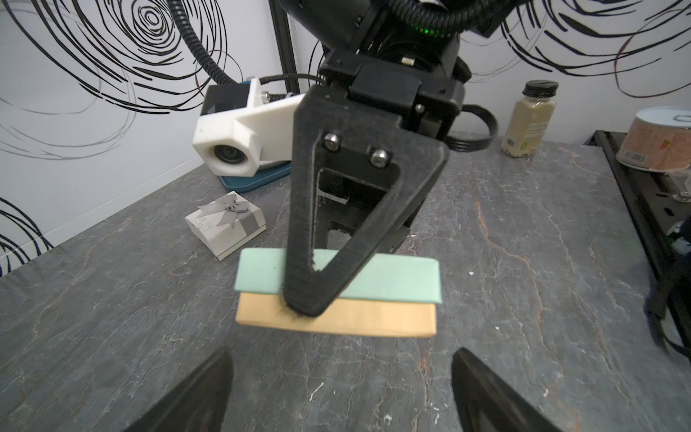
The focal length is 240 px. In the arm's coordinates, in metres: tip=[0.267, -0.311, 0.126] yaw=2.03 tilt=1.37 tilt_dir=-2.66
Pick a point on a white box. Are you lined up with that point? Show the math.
White box: pixel (224, 237)
Going straight down, the gripper lands at: (343, 354)
Offset right in the picture ~ -0.160 m
Offset up in the picture ~ 0.180 m
Picture right, in the arm's axes = (cos(yaw), sin(yaw)) = (cos(2.03), sin(2.03)) = (-0.443, 0.896)
Picture up, in the arm's axes = (-sin(yaw), cos(yaw)) = (-0.896, -0.443)
Move = offset right * picture right + offset up * picture up = -0.160 * (-0.443, 0.896) + 0.180 * (-0.896, -0.443) = (-0.090, -0.223) m
Goal = tip + move = (0.267, -0.311) + (-0.090, -0.223) = (0.177, -0.534) m
Length of the move = sqrt((-0.090)**2 + (-0.223)**2) = 0.240 m
Lined up (within 0.02 m)? 0.240 >= 0.02, so no
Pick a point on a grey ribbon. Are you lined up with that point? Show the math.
Grey ribbon: pixel (236, 209)
Going straight down, the gripper lands at: (343, 354)
Offset right in the picture ~ -0.153 m
Offset up in the picture ~ 0.218 m
Picture right, in the arm's axes = (cos(yaw), sin(yaw)) = (cos(2.03), sin(2.03)) = (-0.443, 0.896)
Picture up, in the arm's axes = (-sin(yaw), cos(yaw)) = (-0.896, -0.443)
Move = offset right * picture right + offset up * picture up = -0.153 * (-0.443, 0.896) + 0.218 * (-0.896, -0.443) = (-0.128, -0.234) m
Goal = tip + move = (0.267, -0.311) + (-0.128, -0.234) = (0.139, -0.545) m
Length of the move = sqrt((-0.128)**2 + (-0.234)**2) = 0.267 m
Lined up (within 0.02 m)? 0.267 >= 0.02, so no
